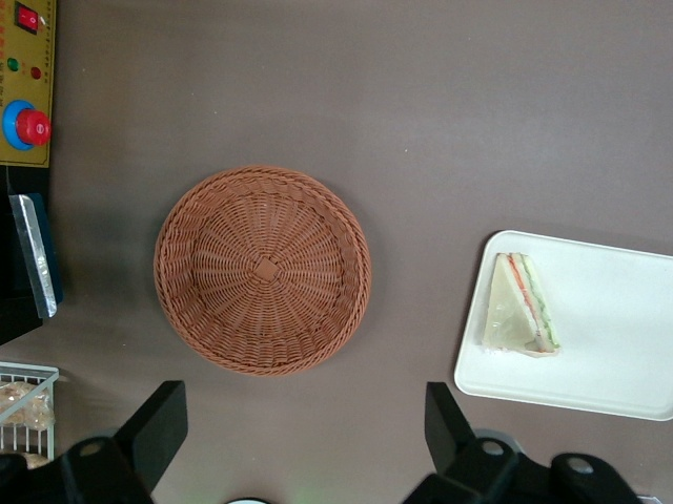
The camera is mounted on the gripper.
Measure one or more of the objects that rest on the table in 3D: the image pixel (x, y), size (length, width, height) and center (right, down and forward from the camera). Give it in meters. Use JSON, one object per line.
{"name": "brown wicker basket", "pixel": [260, 270], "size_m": [0.283, 0.282, 0.059], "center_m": [-0.099, 0.027, 0.576]}

